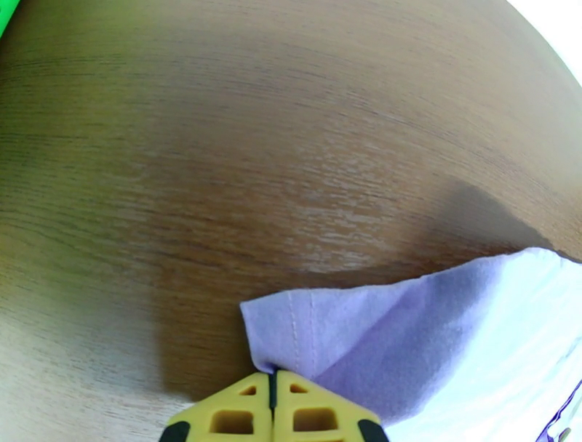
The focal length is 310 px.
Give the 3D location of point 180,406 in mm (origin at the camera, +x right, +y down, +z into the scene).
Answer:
(-33, 61, 88)

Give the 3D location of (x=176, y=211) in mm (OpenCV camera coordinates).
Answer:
(-27, -5, 81)

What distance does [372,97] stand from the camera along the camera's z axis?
8.8 centimetres

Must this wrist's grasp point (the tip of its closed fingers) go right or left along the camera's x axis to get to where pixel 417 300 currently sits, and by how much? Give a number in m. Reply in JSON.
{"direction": "right", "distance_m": 0.046}

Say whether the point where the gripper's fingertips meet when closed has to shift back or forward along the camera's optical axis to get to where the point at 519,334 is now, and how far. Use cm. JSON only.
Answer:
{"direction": "forward", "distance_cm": 2.3}

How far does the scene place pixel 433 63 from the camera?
9.1 centimetres

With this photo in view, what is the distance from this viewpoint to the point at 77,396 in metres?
0.08

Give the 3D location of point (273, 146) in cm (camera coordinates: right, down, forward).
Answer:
(-0.1, -2.3, 8.4)

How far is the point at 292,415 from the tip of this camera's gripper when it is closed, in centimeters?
2.5

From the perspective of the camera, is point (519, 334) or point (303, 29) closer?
point (303, 29)

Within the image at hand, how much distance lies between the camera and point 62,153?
72 mm

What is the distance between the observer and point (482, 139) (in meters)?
0.10

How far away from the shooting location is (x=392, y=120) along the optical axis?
3.54 inches

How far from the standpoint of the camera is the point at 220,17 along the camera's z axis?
76 mm

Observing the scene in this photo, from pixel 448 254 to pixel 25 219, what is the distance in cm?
14.7

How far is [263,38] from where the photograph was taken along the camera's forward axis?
7.9cm

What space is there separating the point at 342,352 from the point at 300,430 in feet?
0.10

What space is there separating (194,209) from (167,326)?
3.6 cm

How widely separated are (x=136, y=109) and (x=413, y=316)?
0.11m

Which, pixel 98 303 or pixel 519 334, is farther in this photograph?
pixel 519 334

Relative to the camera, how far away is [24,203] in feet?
0.23

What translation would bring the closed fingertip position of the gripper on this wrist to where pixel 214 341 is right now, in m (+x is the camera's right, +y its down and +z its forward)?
(-0.021, -0.015, -0.003)

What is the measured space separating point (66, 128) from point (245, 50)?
0.193ft

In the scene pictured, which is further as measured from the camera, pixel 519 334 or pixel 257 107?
pixel 519 334

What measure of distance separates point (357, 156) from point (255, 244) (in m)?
0.04
